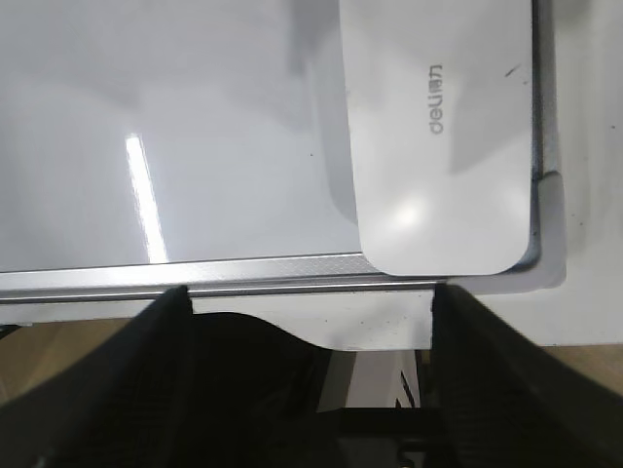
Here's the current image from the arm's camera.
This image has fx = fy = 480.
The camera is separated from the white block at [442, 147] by 16.7 cm.
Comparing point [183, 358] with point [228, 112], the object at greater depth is point [228, 112].
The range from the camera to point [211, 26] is 20.6 cm.
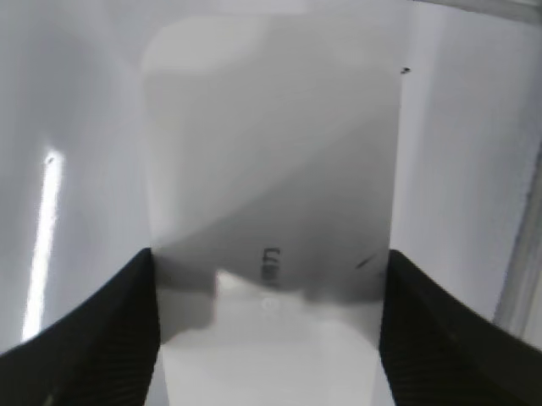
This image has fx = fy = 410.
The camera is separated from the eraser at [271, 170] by 9.8 cm.
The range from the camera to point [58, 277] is 31.0 cm.
